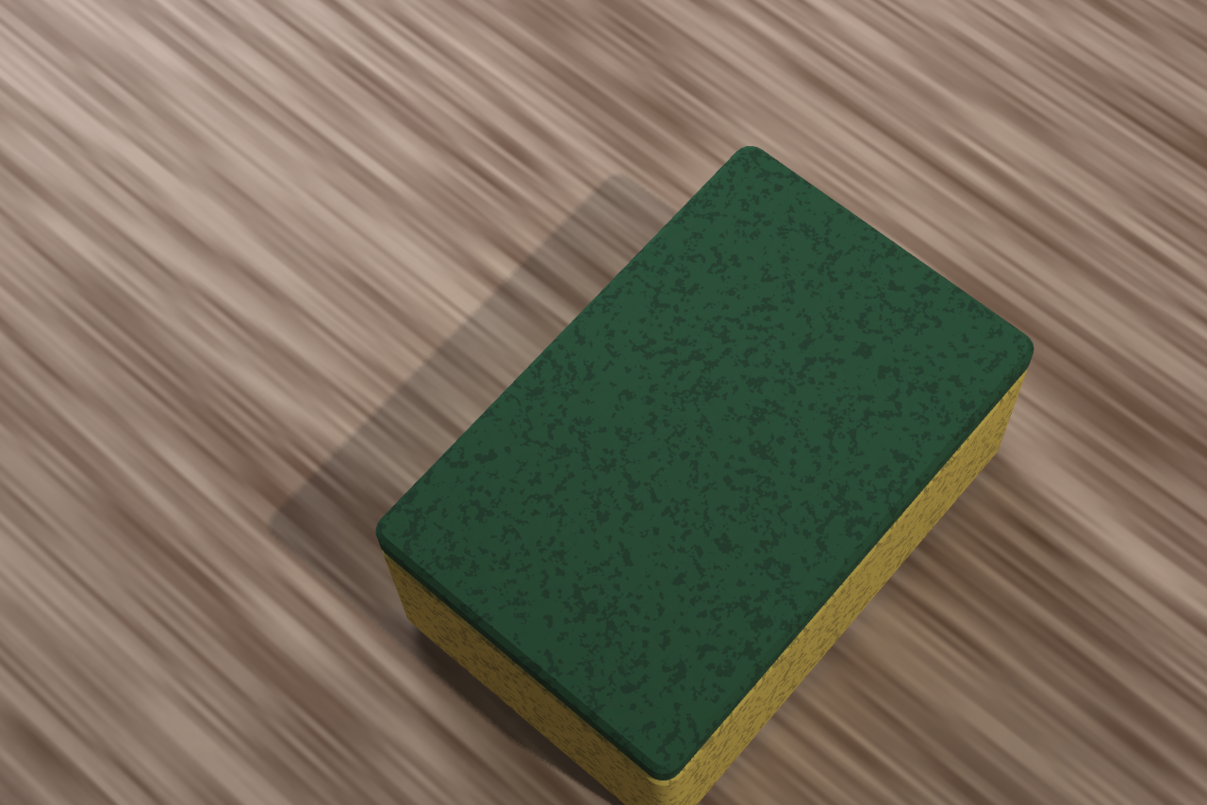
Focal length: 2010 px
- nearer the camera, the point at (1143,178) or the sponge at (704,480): sponge at (704,480)
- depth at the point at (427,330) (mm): 369
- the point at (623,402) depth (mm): 317
